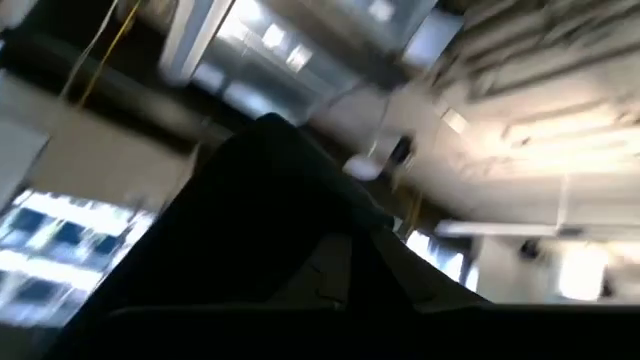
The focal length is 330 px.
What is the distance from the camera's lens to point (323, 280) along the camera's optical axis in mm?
67

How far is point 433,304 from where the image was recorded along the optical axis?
57mm

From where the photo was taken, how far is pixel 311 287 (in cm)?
6.4

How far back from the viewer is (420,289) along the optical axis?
63mm

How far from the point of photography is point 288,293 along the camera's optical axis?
62 millimetres

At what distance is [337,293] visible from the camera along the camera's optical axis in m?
0.06

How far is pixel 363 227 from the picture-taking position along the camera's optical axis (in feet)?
0.33

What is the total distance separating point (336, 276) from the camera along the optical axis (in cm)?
6.9

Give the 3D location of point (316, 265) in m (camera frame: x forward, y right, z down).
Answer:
(0.074, -0.002, 0.019)

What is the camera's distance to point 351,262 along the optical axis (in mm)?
78
